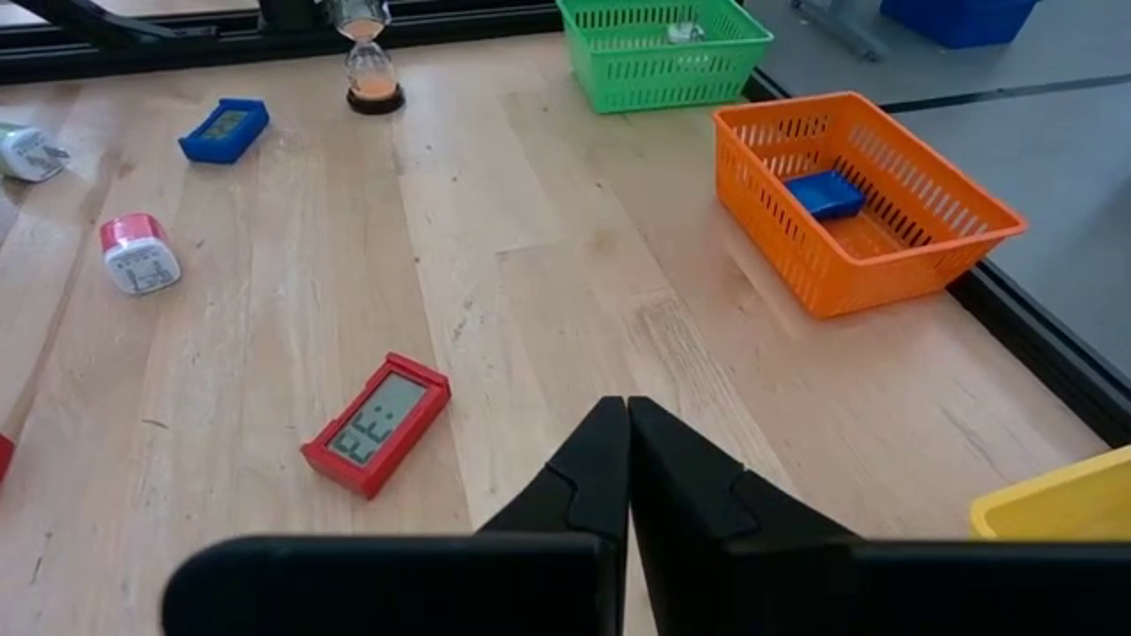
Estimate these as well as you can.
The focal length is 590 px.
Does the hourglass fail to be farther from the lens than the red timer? no
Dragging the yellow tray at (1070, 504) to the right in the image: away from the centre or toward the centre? away from the centre
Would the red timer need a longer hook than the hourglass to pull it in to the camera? no
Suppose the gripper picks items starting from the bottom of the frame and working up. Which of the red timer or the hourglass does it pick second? the hourglass
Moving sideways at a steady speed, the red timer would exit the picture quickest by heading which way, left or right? left
